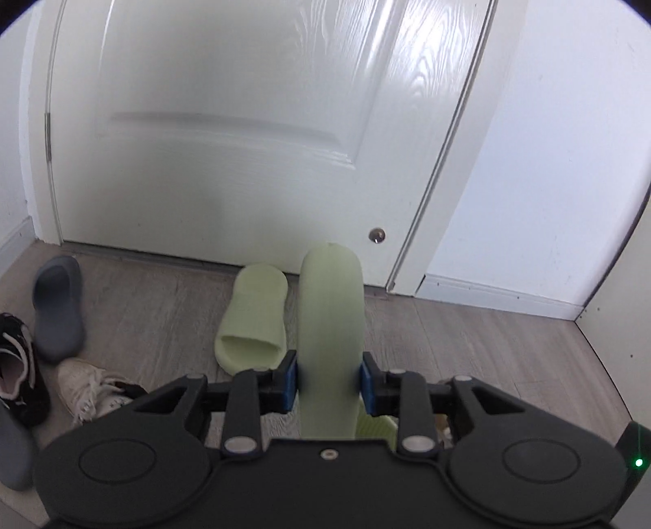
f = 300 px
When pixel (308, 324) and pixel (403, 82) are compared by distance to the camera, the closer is pixel (308, 324).
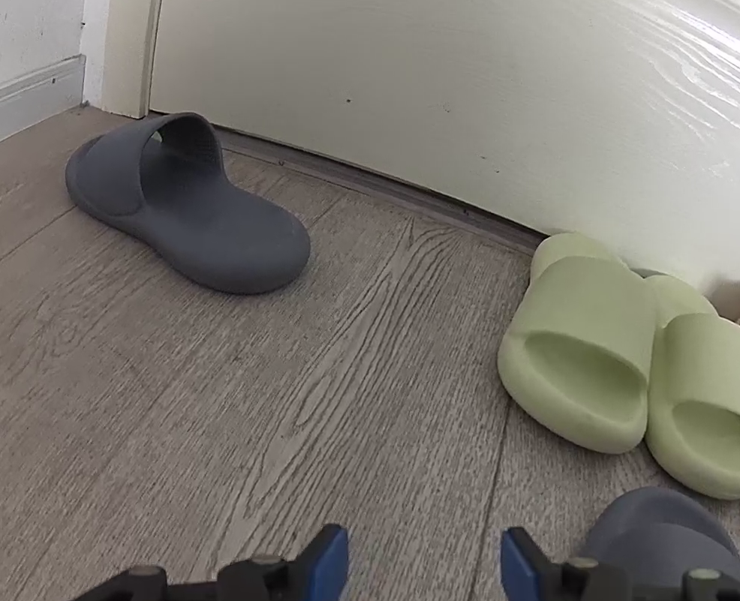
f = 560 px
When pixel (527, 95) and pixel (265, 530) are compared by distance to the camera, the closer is pixel (265, 530).
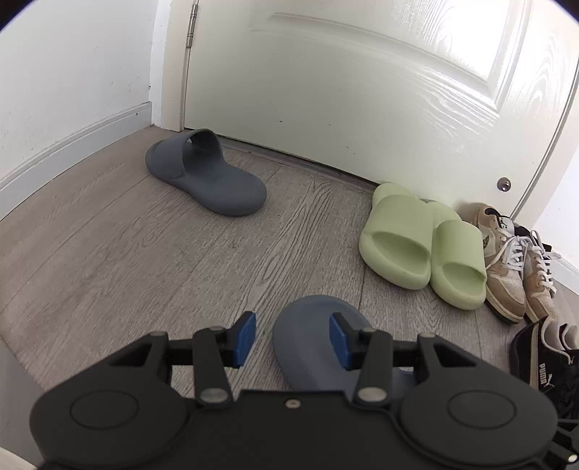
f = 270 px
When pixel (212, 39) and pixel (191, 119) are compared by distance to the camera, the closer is pixel (212, 39).
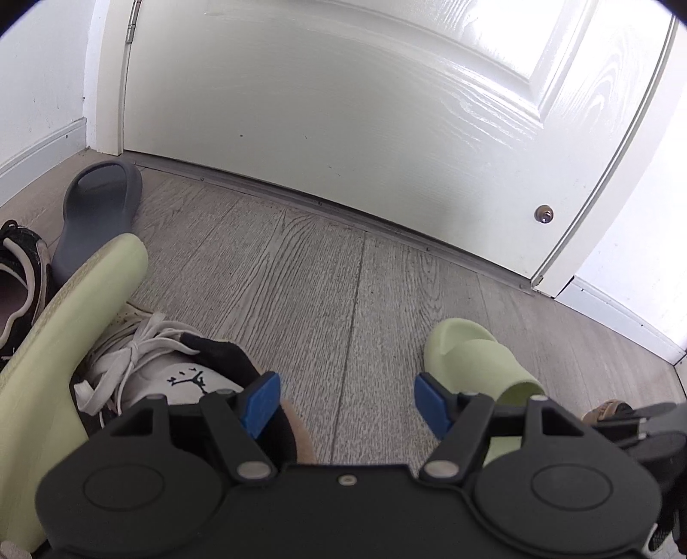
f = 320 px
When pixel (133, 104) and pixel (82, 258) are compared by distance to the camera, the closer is pixel (82, 258).
